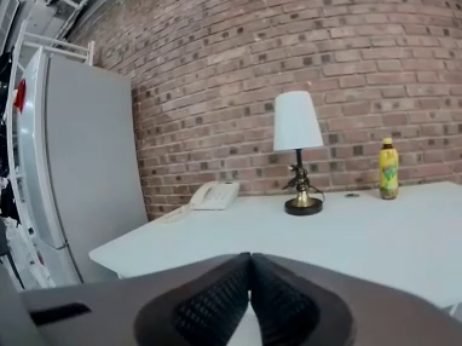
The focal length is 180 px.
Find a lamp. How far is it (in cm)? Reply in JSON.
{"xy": [298, 133], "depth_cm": 51.5}
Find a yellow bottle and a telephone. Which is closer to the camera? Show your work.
Yellow bottle: pixel (390, 159), depth ≈ 52.5 cm
Telephone: pixel (215, 195), depth ≈ 76.6 cm
Depths: 52.5 < 76.6
Closer: yellow bottle
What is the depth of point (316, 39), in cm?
70.5
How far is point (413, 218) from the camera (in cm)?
39.4
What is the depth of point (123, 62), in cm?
101.8
